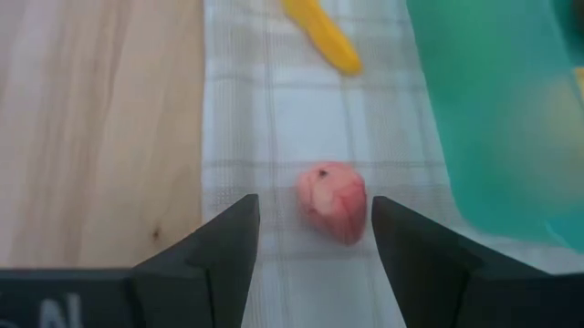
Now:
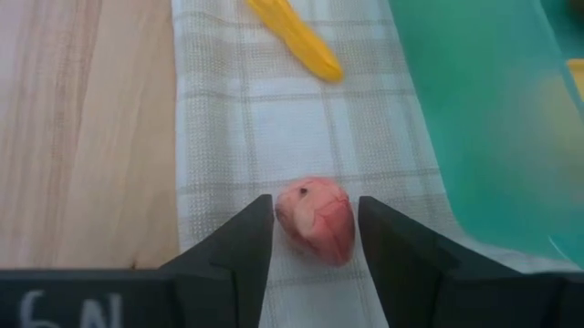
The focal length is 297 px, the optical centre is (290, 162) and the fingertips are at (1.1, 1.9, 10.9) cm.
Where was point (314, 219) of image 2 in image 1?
[332, 199]
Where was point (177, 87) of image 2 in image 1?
[205, 70]
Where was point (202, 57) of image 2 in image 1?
[230, 43]
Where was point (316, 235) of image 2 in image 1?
[332, 214]
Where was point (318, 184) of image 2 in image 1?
[336, 168]
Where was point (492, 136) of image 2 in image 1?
[498, 131]
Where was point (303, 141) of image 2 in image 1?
[321, 128]
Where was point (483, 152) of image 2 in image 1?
[488, 146]
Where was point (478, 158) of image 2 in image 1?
[483, 152]
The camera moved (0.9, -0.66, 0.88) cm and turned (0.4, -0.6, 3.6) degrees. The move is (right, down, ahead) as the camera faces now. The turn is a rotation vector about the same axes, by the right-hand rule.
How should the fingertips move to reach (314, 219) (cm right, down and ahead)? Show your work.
Same point in image 1: (332, 199)
Lens distortion: small
Without the rotation = (332, 199) rotated by (-0.4, 0.6, -3.6) degrees = (338, 198)
Disparity in x = 338 − 314 = 24 px
Pixels from centre = 338 − 290 = 48 px
Depth = (focal length × move right − pixels from centre × move ahead) ÷ disparity = (297 × 0.9 − 48 × 0.88) ÷ 24 = (267.3 − 42.24) ÷ 24 = 225.06 ÷ 24 = 9.4 cm
Right of the camera = (x − centre x) × depth ÷ focal length = (314 − 290) × 9.4 ÷ 297 = 0.8 cm
Down from the camera = (y − centre y) × depth ÷ focal length = (219 − 162) × 9.4 ÷ 297 = 1.8 cm
From the fingertips = (right, down, depth) − fingertips = (0.8, 1.8, 9.4) − (1.1, 1.9, 10.9) = (-0.3, -0.1, -1.5) cm
Would the fingertips close on that exact spot? yes
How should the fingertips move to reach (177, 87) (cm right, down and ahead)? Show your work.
Same point in image 1: (205, 70)
Lens distortion: small
Without the rotation = (205, 70) rotated by (-0.4, 0.6, -3.6) degrees = (203, 78)
Disparity in x = 203 − 177 = 26 px
Pixels from centre = 203 − 290 = -87 px
Depth = (focal length × move right − pixels from centre × move ahead) ÷ disparity = (297 × 0.9 − (-87) × 0.88) ÷ 26 = (267.3 − (-76.56)) ÷ 26 = 343.86 ÷ 26 = 13.2 cm
Right of the camera = (x − centre x) × depth ÷ focal length = (177 − 290) × 13.2 ÷ 297 = -5.0 cm
Down from the camera = (y − centre y) × depth ÷ focal length = (87 − 162) × 13.2 ÷ 297 = -3.3 cm
From the fingertips = (right, down, depth) − fingertips = (-5.0, -3.3, 13.2) − (1.1, 1.9, 10.9) = (-6.1, -5.2, 2.3) cm
Would the fingertips close on that exact spot? no
